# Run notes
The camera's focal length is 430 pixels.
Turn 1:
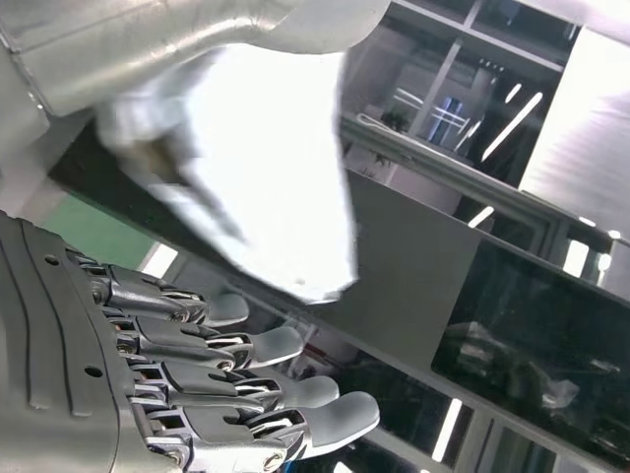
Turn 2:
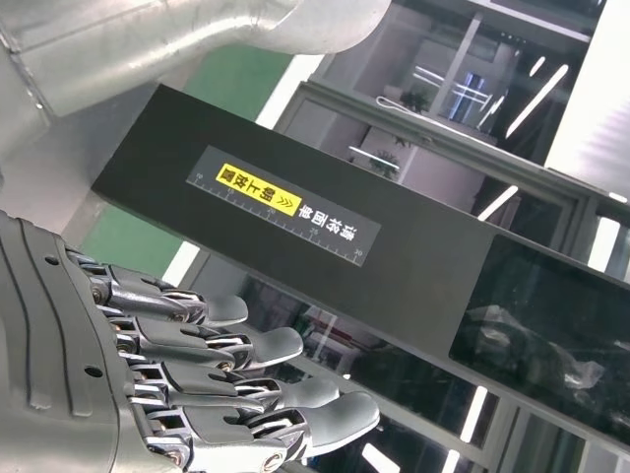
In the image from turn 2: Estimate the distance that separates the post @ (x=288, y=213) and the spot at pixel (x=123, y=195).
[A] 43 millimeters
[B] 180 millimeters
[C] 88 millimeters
B
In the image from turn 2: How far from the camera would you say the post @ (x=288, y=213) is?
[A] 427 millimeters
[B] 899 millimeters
A
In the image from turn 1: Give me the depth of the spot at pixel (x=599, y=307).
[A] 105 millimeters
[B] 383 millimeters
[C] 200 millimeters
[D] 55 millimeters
B
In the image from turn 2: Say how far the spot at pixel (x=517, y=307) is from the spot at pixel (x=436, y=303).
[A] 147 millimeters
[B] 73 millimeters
B
